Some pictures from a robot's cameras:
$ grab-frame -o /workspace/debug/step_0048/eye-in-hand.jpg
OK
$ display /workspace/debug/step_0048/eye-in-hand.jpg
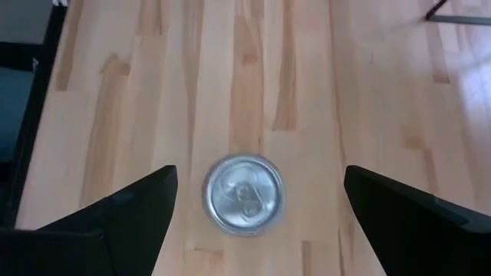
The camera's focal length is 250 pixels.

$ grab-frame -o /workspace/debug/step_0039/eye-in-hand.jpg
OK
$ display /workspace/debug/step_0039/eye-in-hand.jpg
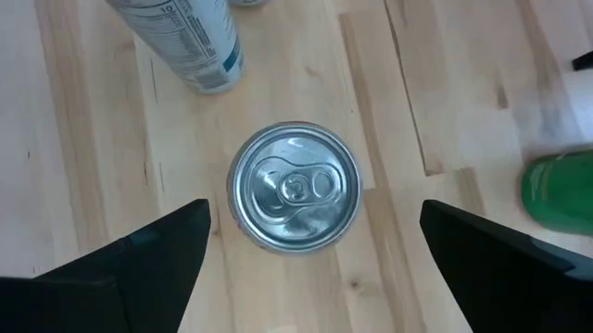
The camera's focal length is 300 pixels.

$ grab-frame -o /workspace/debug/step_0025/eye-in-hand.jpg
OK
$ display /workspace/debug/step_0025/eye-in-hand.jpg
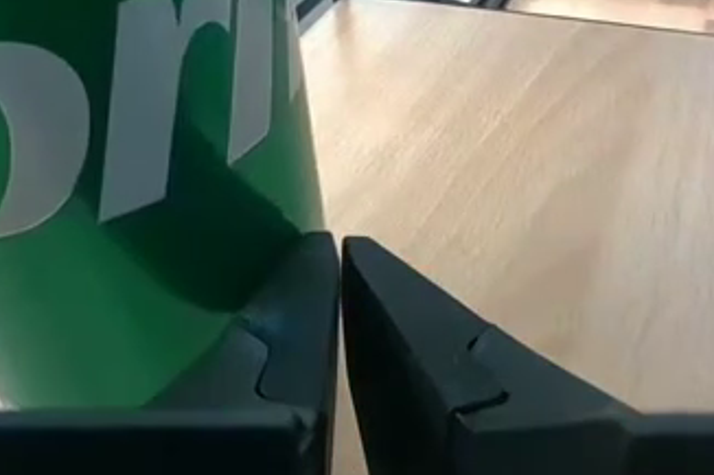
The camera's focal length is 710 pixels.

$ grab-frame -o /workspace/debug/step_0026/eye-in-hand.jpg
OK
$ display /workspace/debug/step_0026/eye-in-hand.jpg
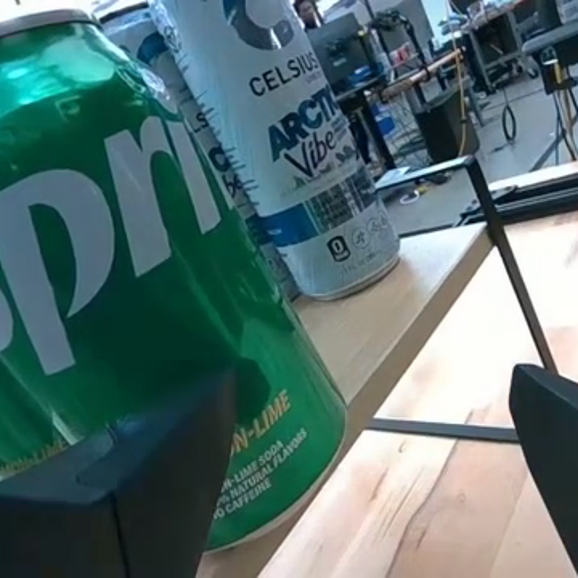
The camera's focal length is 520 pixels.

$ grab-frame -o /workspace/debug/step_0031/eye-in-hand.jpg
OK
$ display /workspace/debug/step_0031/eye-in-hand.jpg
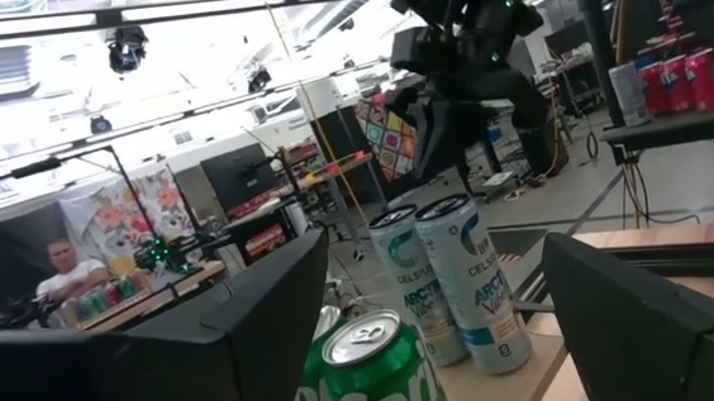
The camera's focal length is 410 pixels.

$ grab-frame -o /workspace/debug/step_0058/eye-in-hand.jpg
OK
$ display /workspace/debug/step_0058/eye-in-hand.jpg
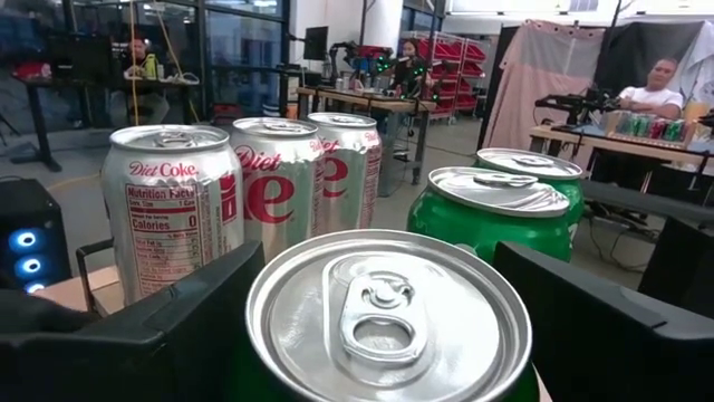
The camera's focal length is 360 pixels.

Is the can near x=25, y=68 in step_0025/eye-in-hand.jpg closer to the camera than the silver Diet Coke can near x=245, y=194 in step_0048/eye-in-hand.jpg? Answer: Yes.
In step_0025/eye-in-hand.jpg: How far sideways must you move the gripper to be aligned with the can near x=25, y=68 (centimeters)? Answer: 3.7 to the left
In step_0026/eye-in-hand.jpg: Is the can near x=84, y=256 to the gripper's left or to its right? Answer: left
